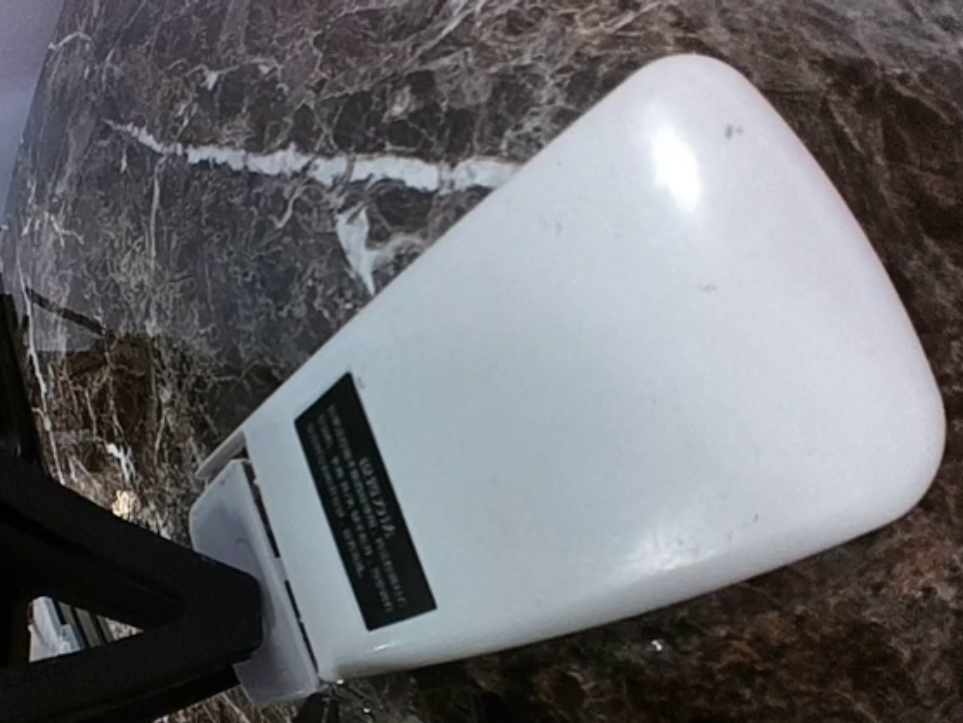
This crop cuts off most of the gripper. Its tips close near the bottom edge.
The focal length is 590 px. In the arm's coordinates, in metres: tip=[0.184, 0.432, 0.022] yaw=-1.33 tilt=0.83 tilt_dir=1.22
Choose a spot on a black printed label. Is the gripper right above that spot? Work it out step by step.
Black printed label: at (371, 533)
Spot straight below the gripper: (446, 696)
Offset right in the image ≈ 0.000 m
Offset up in the image ≈ 0.035 m
Image right, in the arm's axes = (cos(yaw), sin(yaw)) = (cos(-1.33), sin(-1.33)) = (0.238, -0.971)
Image up, in the arm's axes = (-sin(yaw), cos(yaw)) = (0.971, 0.238)
Move = offset right · image right + offset up · image up = 0.000 · (0.238, -0.971) + 0.035 · (0.971, 0.238) = (0.034, 0.008) m
Target = tip + move = (0.184, 0.432) + (0.034, 0.008) = (0.218, 0.440) m
Distance to move = √(0.034² + 0.008²) = 0.035 m
Lined up (within 0.02 m)? 0.035 ≥ 0.02, so no
